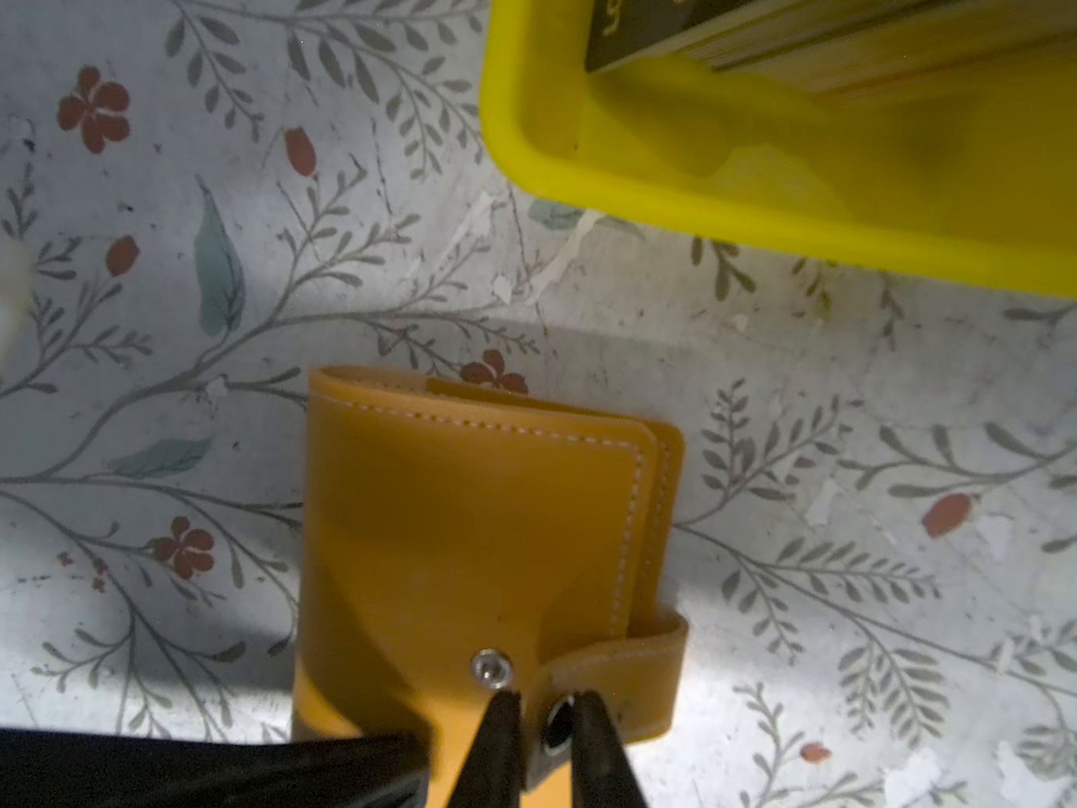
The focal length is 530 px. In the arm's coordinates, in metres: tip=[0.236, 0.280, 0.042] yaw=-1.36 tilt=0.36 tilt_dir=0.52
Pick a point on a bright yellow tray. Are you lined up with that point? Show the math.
Bright yellow tray: at (946, 153)
Spot straight below the gripper: (547, 706)
Gap right in the image ≈ 0.076 m
Gap up in the image ≈ 0.097 m
Image right, in the arm's axes = (cos(yaw), sin(yaw)) = (cos(-1.36), sin(-1.36)) = (0.209, -0.978)
Image up, in the arm's axes = (-sin(yaw), cos(yaw)) = (0.978, 0.209)
Move = gap right · image right + gap up · image up = 0.076 · (0.209, -0.978) + 0.097 · (0.978, 0.209) = (0.111, -0.054) m
New position = tip + move = (0.236, 0.280) + (0.111, -0.054) = (0.347, 0.226) m
Length of the move = √(0.111² + (-0.054)²) = 0.123 m
Lined up (within 0.02 m)? 0.123 ≥ 0.02, so no
